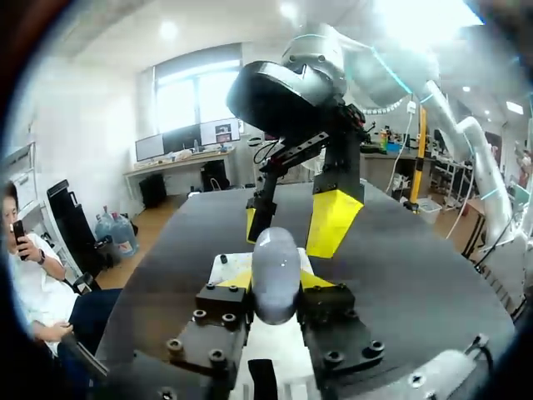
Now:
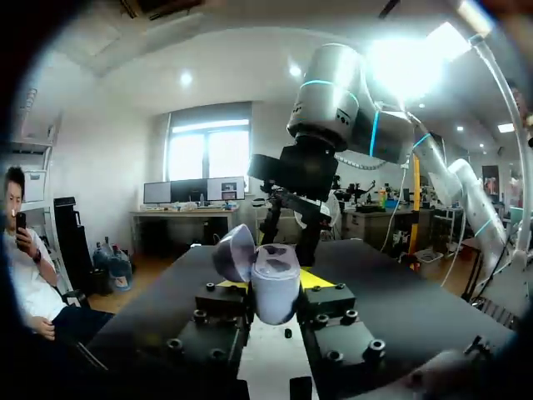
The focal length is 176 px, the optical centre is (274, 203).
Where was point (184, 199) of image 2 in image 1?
[178, 148]
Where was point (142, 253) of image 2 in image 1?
[142, 210]
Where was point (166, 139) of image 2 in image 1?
[153, 92]
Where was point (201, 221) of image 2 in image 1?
[198, 167]
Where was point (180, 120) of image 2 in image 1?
[165, 70]
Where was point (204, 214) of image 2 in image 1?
[199, 160]
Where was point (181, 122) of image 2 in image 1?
[166, 72]
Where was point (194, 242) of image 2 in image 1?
[192, 190]
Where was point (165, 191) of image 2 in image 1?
[157, 144]
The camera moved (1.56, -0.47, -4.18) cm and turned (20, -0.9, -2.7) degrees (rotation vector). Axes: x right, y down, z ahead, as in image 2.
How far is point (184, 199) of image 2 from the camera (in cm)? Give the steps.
Match in image 1: (178, 148)
Lens distortion: too large to triangulate
Depth by eye ≈ 237.9 cm
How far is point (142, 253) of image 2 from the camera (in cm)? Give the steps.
Match in image 1: (142, 210)
Lens distortion: too large to triangulate
Depth by eye ≈ 215.8 cm
